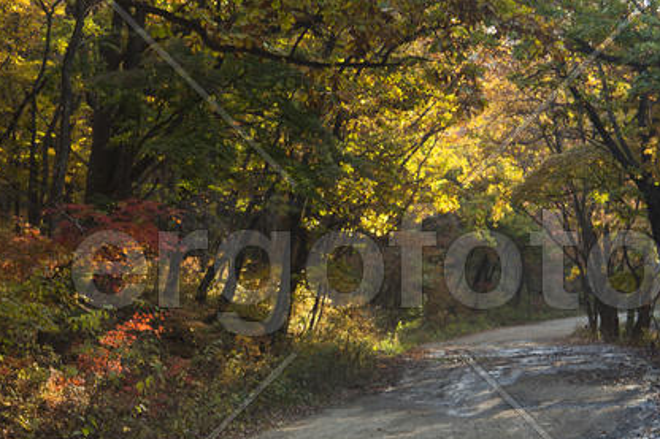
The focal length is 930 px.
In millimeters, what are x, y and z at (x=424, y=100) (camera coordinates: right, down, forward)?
(2189, -2730, 21533)

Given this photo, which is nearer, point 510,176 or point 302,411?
point 302,411

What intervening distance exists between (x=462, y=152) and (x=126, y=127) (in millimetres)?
18496

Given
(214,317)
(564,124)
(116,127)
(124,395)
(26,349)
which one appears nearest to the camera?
(26,349)

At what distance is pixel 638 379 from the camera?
2050 centimetres

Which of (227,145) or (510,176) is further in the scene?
(510,176)

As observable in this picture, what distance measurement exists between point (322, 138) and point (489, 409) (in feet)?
19.7

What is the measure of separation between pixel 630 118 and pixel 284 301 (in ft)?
39.0

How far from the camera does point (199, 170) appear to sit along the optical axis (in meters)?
16.7

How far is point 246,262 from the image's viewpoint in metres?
28.8

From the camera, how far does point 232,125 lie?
16883 mm

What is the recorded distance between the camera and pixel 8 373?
44.6 feet

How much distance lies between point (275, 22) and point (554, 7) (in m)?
12.5

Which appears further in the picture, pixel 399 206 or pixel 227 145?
pixel 399 206

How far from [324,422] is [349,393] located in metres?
4.40

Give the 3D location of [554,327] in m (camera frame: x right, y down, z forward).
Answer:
(12.59, 6.05, 51.32)

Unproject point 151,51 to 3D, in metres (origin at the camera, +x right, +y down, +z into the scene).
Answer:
(-3.26, -3.07, 17.45)

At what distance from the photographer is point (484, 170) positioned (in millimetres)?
34273

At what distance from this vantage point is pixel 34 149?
2667 cm

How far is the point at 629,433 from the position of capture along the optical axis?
44.9 feet

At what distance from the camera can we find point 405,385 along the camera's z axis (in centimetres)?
2154

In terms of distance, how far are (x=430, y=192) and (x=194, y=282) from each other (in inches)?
281

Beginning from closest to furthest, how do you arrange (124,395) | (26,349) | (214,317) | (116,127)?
(26,349) < (124,395) < (116,127) < (214,317)
